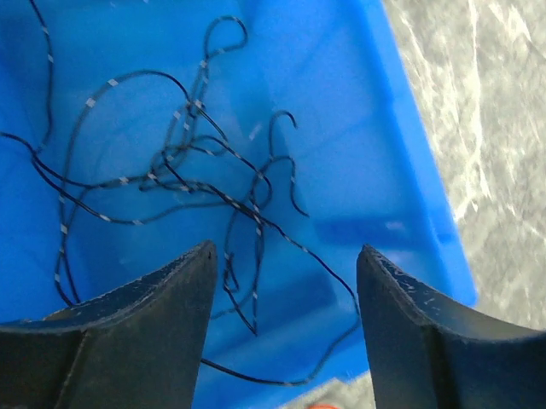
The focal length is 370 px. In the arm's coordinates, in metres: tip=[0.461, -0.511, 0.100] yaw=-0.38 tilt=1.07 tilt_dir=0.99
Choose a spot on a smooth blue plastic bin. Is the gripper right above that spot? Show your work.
Smooth blue plastic bin: at (316, 67)
Where the gripper would land: (249, 253)
Gap right in the picture ~ 0.013 m
Gap up in the picture ~ 0.083 m
Picture right, in the arm's axes = (cos(yaw), sin(yaw)) = (cos(-0.38), sin(-0.38)) = (0.929, -0.371)
Picture up, in the arm's axes = (-sin(yaw), cos(yaw)) = (0.371, 0.929)
Move = gap right * picture right + gap up * picture up = 0.013 * (0.929, -0.371) + 0.083 * (0.371, 0.929) = (0.043, 0.072) m
Goal = tip + move = (0.461, -0.511) + (0.043, 0.072) = (0.504, -0.439) m
Length of the move = sqrt(0.043**2 + 0.072**2) = 0.084 m
Lined up (within 0.02 m)? 0.084 >= 0.02, so no
